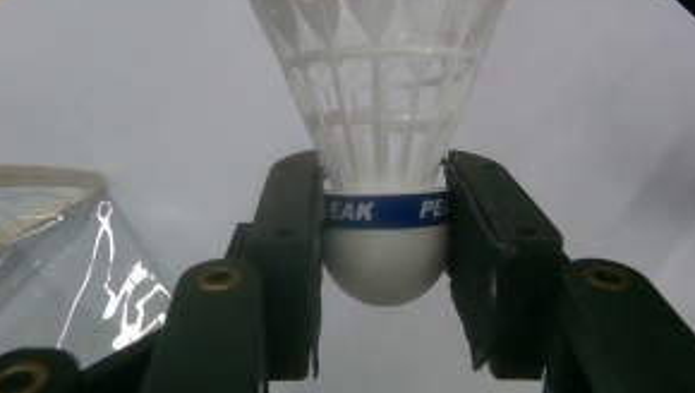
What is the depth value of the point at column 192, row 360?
5.7 centimeters
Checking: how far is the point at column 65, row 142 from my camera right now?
30.8 centimeters
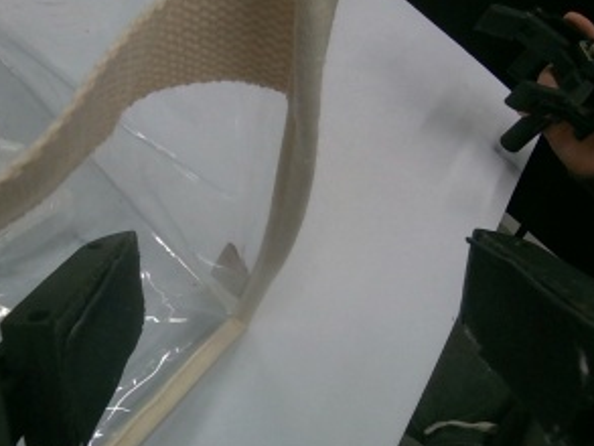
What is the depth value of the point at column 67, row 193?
22.7 centimeters
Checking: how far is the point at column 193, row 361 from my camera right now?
20.8 centimeters
